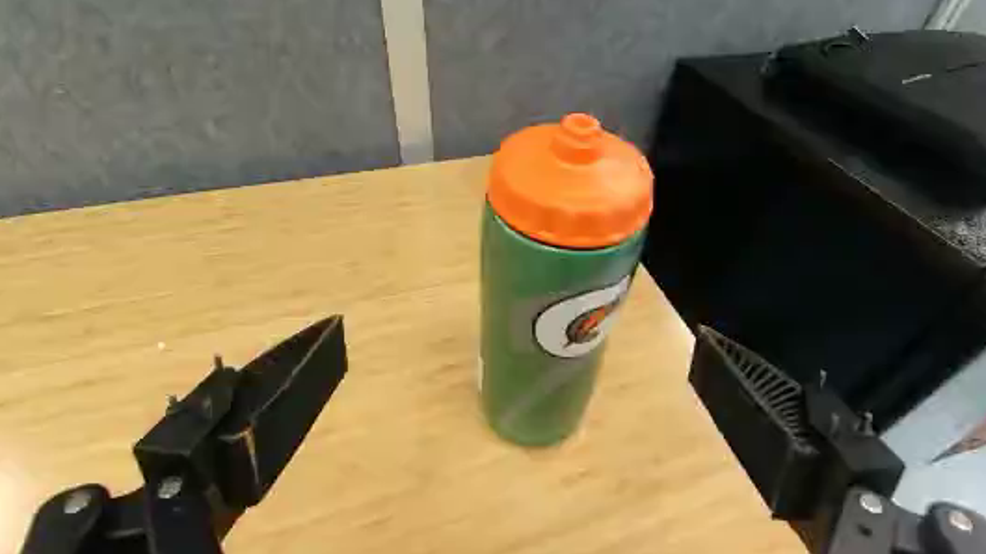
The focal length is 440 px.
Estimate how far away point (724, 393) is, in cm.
15.5
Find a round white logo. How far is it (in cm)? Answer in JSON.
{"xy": [577, 322], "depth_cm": 20.3}
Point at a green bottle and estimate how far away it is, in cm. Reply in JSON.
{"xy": [568, 205], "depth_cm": 16.6}
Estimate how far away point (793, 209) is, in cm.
45.6
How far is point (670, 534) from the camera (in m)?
0.274
